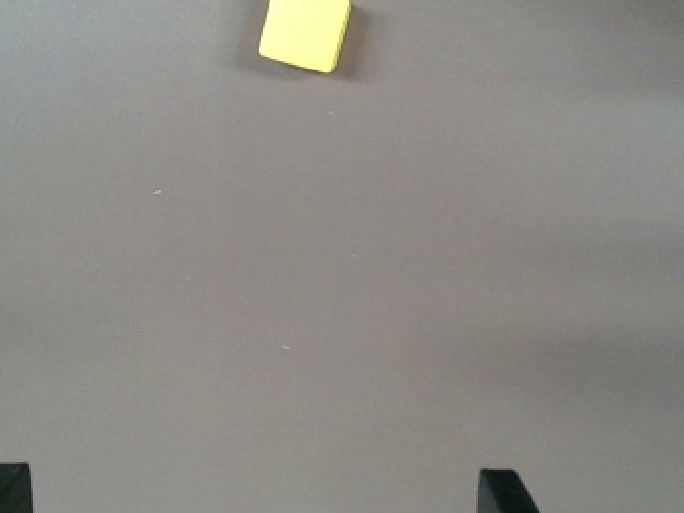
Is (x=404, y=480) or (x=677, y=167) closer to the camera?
(x=677, y=167)

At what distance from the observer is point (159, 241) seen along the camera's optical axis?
0.567m

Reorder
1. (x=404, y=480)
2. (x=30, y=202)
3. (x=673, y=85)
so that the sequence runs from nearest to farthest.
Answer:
(x=673, y=85) → (x=30, y=202) → (x=404, y=480)

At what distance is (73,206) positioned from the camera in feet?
1.847

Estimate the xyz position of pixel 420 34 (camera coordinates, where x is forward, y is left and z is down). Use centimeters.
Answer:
(52.3, -5.4, -15.5)

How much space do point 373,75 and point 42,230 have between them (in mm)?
275

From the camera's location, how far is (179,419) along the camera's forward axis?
1.974 feet

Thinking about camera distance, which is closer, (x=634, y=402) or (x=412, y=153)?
(x=412, y=153)

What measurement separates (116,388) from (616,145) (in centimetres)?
41.7

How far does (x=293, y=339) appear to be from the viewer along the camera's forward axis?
22.87 inches

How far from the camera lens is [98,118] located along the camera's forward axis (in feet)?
1.791

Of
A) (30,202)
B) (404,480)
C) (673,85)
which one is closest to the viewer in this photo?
(673,85)

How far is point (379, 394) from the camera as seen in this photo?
58.9cm

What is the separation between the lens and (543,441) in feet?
1.943

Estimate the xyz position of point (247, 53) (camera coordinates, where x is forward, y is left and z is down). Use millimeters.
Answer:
(531, 67, -145)

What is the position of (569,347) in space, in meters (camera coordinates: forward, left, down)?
(0.573, -0.168, 0.067)

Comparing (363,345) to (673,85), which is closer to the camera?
(673,85)

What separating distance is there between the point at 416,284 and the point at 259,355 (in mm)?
132

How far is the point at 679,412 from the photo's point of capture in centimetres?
58.2

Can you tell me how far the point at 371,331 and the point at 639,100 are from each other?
0.252 metres

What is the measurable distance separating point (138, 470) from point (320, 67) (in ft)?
1.165

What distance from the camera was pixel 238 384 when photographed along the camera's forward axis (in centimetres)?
59.2

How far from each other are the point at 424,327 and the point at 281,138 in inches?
6.96
